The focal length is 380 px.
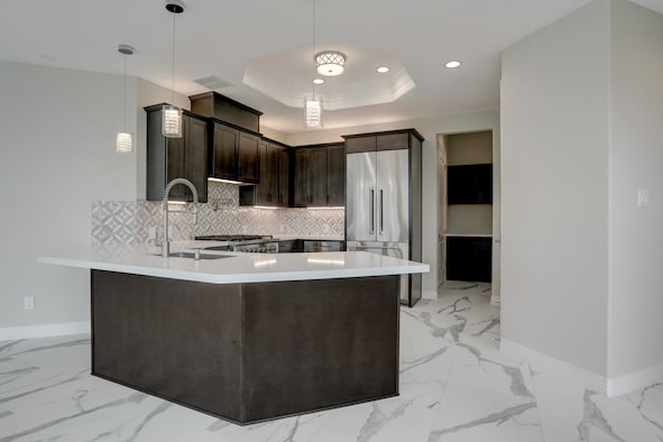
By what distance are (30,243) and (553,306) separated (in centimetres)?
476

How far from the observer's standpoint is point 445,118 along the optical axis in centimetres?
538

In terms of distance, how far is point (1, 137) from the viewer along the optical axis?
3670mm

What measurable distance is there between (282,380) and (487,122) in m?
4.46

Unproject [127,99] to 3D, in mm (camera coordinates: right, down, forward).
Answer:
(-2148, -1284, 4007)

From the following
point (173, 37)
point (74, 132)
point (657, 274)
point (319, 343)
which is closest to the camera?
point (319, 343)

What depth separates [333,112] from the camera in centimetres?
532

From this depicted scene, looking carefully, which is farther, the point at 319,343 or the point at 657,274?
the point at 657,274

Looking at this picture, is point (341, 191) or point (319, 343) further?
point (341, 191)

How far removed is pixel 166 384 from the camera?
7.83ft

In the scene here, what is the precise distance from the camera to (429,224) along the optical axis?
545 centimetres

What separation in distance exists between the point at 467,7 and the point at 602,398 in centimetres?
280

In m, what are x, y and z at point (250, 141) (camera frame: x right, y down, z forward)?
(-1.10, -1.08, 5.17)

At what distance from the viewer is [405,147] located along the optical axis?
4919mm

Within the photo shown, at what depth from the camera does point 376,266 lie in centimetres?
216

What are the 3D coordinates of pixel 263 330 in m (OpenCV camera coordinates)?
(-0.38, 0.61, 2.10)

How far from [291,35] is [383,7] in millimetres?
847

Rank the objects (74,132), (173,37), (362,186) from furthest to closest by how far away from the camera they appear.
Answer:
(362,186) > (74,132) > (173,37)

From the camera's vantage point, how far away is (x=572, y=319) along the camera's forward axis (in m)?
2.67

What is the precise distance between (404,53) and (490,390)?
2.88m

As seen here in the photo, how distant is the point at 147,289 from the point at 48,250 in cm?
213

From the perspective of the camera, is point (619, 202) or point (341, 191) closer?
point (619, 202)

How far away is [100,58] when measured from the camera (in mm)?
3618
